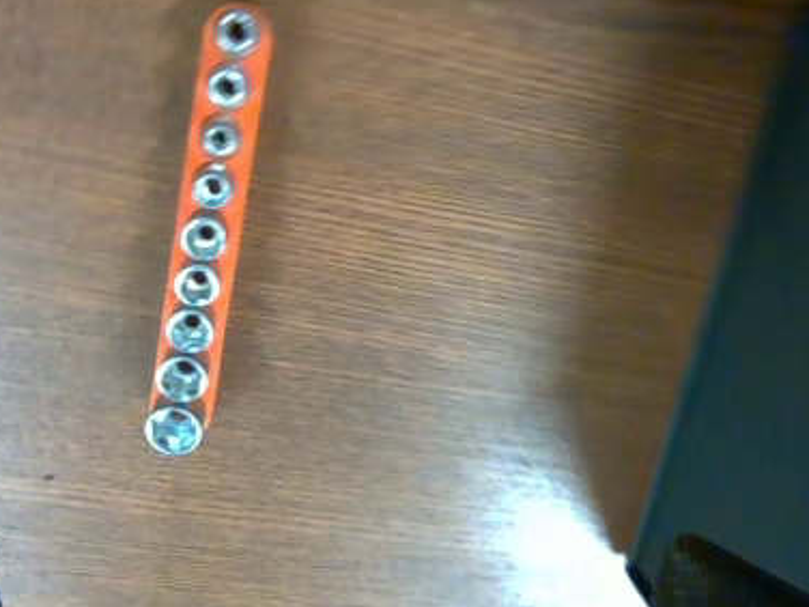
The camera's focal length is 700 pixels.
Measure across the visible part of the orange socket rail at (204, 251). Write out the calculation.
Real size ≈ 12.0 cm
Edges: (173, 455), (243, 4)
Apparent size = √((243 − 173)² + (455 − 4)²) = 456 px
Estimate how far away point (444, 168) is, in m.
0.195
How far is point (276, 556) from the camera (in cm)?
23.8
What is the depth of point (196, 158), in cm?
18.0
